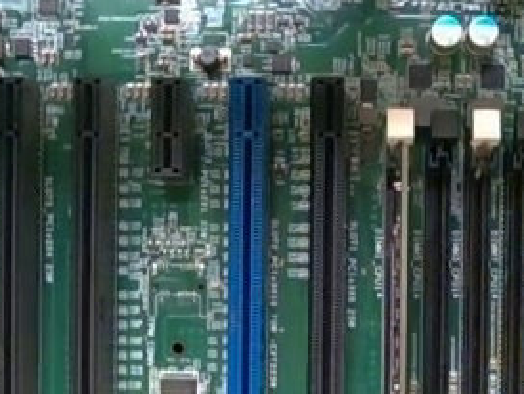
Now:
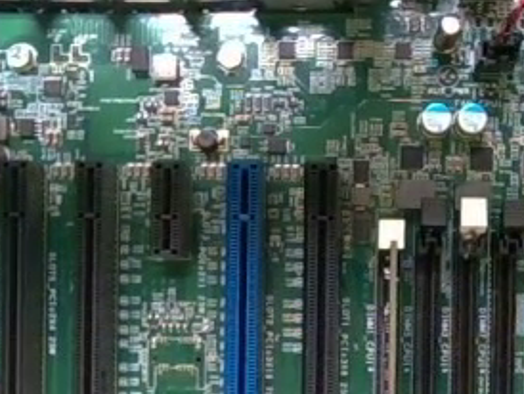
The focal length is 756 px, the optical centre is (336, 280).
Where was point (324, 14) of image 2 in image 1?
out of view
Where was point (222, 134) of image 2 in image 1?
[225, 53]
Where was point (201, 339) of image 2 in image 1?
[204, 265]
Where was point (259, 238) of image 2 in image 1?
[263, 157]
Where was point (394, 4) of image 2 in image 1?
out of view
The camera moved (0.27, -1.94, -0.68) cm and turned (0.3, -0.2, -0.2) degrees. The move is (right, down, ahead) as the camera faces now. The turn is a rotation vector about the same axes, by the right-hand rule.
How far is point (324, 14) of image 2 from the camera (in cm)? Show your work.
Same point in image 1: out of view, so can't triangulate
Depth ≈ 20.6 cm
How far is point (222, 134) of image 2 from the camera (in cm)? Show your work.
Same point in image 1: (225, 53)
Lens distortion: small
Without the rotation = (225, 53) rotated by (-0.3, 0.2, 0.2) degrees = (229, 57)
Disparity in y = 57 − 134 = -77 px
Pixels from centre = 57 − 280 = -223 px
Depth = (focal length × move down − pixels from centre × move ahead) ÷ disparity = (756 × (-1.94) − (-223) × (-0.68)) ÷ (-77) = (-1466.64 − 151.64) ÷ (-77) = -1618.28 ÷ (-77) = 21.0 cm
